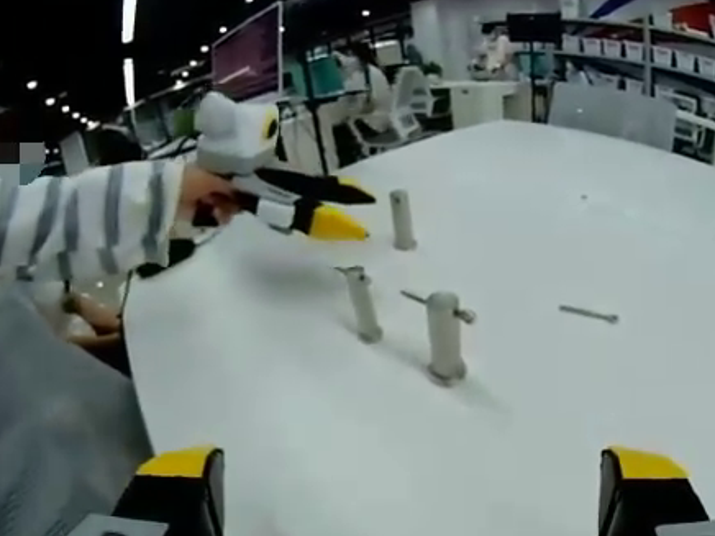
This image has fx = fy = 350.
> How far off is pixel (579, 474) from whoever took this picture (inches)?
About 5.4 in.
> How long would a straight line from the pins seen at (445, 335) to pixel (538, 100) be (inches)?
About 159.0 in.
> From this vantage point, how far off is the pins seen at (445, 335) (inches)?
About 7.9 in.
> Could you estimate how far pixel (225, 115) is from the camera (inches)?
About 10.8 in.
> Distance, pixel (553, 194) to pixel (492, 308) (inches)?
About 11.5 in.
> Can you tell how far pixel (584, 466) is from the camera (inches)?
About 5.5 in.
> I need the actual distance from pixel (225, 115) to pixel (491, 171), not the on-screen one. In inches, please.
About 18.2 in.
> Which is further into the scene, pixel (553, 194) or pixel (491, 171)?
Pixel (491, 171).
